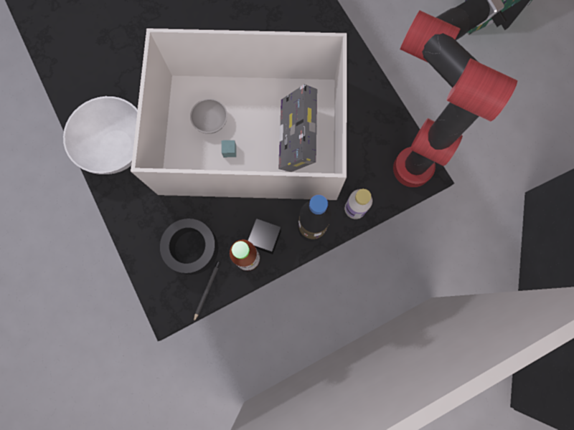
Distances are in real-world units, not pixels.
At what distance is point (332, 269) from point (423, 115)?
0.709 metres

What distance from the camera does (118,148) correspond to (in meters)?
0.987

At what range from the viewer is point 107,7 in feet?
3.510

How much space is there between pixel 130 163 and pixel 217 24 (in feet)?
1.375

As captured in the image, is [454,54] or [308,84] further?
[308,84]

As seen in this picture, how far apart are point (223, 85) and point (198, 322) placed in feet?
2.886

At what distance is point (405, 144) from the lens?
989 mm

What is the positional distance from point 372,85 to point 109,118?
61.8 centimetres

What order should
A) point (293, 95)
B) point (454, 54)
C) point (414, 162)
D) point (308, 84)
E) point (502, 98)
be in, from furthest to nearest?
point (308, 84) → point (293, 95) → point (414, 162) → point (454, 54) → point (502, 98)

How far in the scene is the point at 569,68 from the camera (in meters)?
1.740

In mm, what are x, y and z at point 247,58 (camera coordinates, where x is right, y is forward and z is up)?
(-87, 945, 344)

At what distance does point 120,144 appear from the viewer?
3.244ft

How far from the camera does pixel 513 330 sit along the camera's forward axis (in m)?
0.713

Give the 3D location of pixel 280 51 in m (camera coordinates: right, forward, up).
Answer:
(-0.013, 0.917, 0.347)

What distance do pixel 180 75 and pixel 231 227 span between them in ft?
1.278

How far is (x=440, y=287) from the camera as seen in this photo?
1558mm

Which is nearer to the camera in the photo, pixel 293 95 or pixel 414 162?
pixel 414 162

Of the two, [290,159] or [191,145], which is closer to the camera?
[290,159]

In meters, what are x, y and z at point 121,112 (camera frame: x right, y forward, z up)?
(-0.377, 0.981, 0.233)

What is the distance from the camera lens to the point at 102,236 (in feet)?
5.266

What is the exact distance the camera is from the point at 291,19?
3.476ft

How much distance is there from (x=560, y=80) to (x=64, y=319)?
211.1 centimetres

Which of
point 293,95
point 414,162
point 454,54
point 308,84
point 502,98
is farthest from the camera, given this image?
point 308,84
